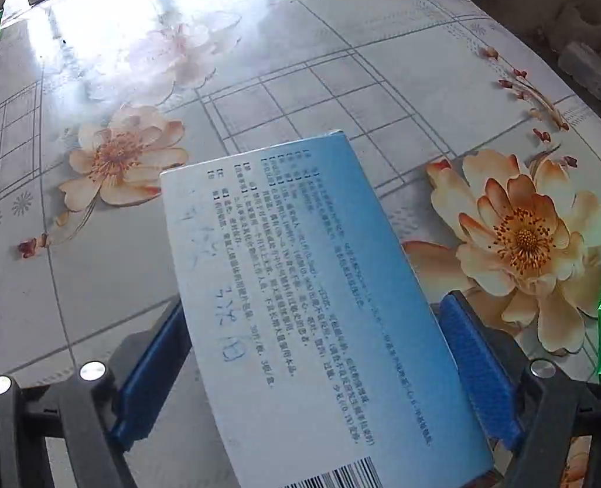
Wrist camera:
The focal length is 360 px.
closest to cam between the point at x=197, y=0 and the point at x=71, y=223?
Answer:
The point at x=71, y=223
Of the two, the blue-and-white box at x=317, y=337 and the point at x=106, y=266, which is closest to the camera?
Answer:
The blue-and-white box at x=317, y=337
